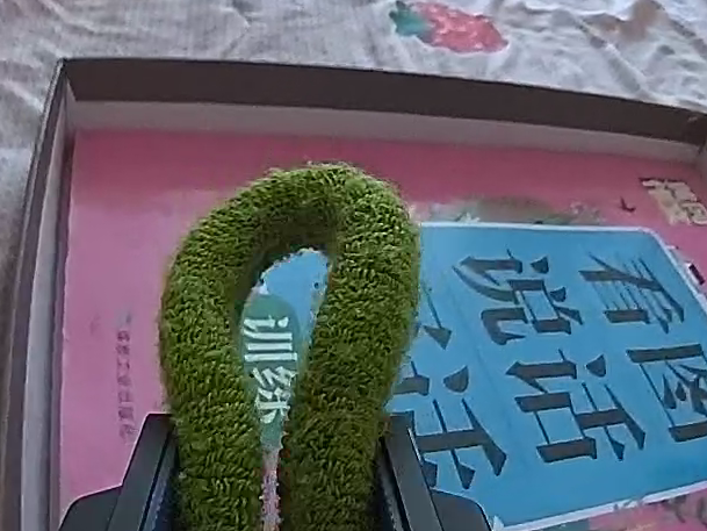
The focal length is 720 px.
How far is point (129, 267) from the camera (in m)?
0.206
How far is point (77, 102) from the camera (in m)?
0.241
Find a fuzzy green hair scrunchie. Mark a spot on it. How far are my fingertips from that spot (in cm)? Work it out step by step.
Where the fingertips would meet: pixel (278, 438), depth ≈ 13.1 cm
Fuzzy green hair scrunchie: pixel (338, 212), depth ≈ 13.2 cm
Ahead = object depth - fingertip depth = 13.2 - 13.1 = 0.1 cm
Right of the fingertips ≈ 1.1 cm
Down from the fingertips ≈ -4.2 cm
Distance = sqrt(ahead^2 + right^2 + down^2) = sqrt(0.1^2 + 1.1^2 + (-4.2)^2) = 4.3 cm
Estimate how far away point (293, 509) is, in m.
0.100
